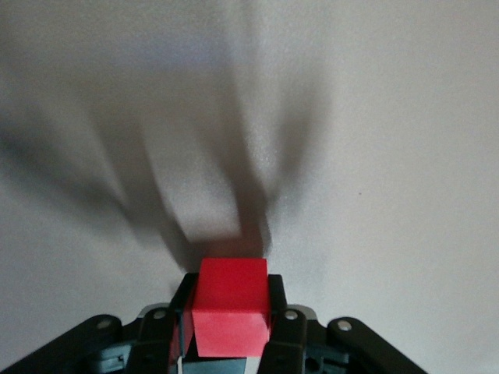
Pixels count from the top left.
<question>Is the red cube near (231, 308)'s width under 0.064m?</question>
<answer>yes</answer>
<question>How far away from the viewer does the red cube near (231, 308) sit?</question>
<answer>12.9cm</answer>
